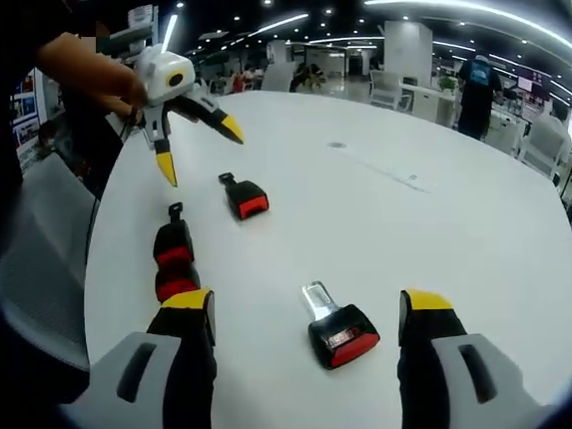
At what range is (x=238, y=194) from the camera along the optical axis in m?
0.31

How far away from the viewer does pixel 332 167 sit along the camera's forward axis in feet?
1.37

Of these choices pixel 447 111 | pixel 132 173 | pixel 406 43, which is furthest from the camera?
pixel 406 43

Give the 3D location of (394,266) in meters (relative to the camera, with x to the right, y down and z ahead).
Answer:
(0.124, 0.062, 0.216)

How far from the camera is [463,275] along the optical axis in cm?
18.2

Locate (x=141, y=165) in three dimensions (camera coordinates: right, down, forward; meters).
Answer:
(-0.465, -0.149, 0.547)

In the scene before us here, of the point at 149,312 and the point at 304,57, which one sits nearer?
the point at 149,312

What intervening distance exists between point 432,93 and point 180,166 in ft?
9.47

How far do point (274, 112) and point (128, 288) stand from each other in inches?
35.07

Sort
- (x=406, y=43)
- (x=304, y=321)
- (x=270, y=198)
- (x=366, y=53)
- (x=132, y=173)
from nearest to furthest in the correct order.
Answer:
(x=304, y=321) < (x=270, y=198) < (x=132, y=173) < (x=406, y=43) < (x=366, y=53)

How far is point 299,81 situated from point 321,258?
5.38 meters

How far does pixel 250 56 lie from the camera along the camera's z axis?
4.91 m

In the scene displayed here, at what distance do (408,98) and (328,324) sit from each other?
9.871 feet

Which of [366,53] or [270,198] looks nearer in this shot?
[270,198]

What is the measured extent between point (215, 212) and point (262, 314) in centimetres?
19.4

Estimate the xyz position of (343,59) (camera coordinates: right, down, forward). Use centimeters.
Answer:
(149.0, -412.6, 436.6)

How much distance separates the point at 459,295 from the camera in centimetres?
16.4

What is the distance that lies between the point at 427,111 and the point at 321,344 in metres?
2.98

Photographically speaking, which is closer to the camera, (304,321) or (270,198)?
(304,321)

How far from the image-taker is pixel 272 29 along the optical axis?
4.37 metres

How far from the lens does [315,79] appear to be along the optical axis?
449.5cm

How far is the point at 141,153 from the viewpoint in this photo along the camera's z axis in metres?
0.66

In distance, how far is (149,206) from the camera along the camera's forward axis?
360mm
